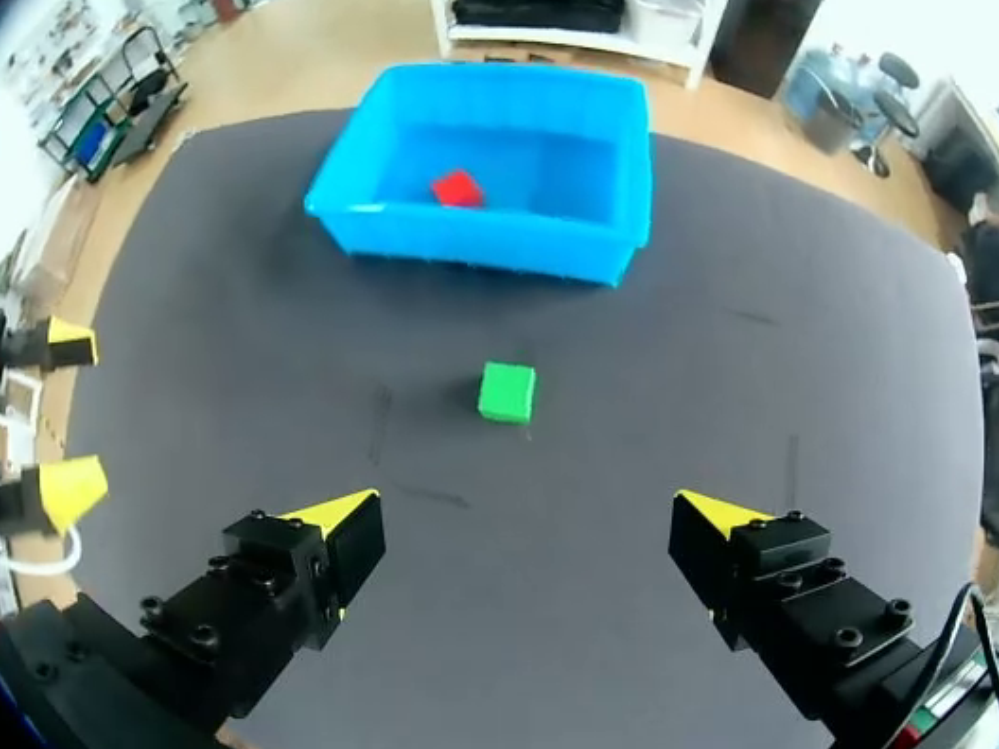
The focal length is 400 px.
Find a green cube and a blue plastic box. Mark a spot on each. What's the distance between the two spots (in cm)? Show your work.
Green cube: pixel (506, 400), depth ≈ 23.4 cm
Blue plastic box: pixel (551, 140), depth ≈ 32.5 cm
Offset across the image ≈ 22.4 cm
Depth offset = 32.5 − 23.4 = 9.1 cm
Distance = √(offset across the image² + depth offset²) = √(22.4² + 9.1²) = 24.2 cm
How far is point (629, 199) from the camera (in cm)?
25.0
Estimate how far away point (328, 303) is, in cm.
28.0
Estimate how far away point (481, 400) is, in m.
0.234
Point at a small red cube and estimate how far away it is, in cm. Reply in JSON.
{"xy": [458, 191], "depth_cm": 27.2}
